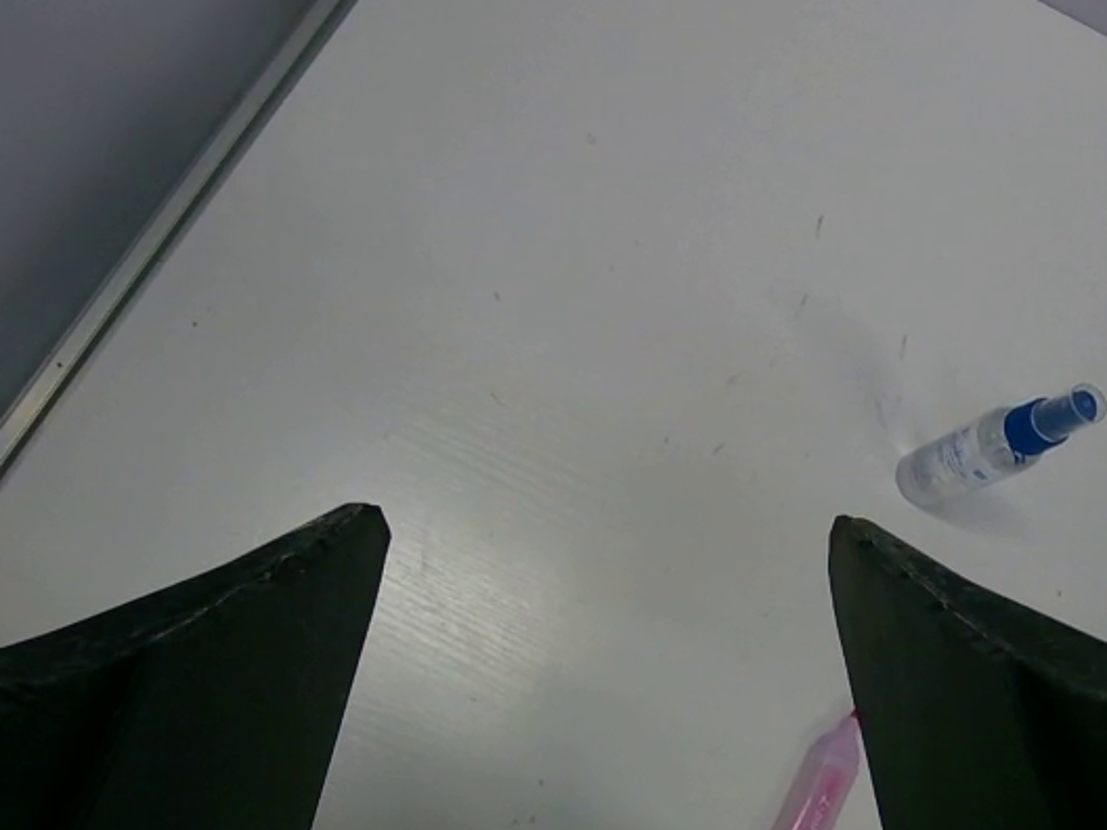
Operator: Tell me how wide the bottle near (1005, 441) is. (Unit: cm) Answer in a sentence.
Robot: The breadth of the bottle near (1005, 441) is about 2.9 centimeters.
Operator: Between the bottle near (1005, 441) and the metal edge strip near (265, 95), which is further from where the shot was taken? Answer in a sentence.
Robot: In this photo, of the metal edge strip near (265, 95) and the bottle near (1005, 441), the more distant one is the metal edge strip.
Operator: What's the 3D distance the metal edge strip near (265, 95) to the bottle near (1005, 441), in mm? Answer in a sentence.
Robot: The metal edge strip near (265, 95) and the bottle near (1005, 441) are 421 millimeters apart.
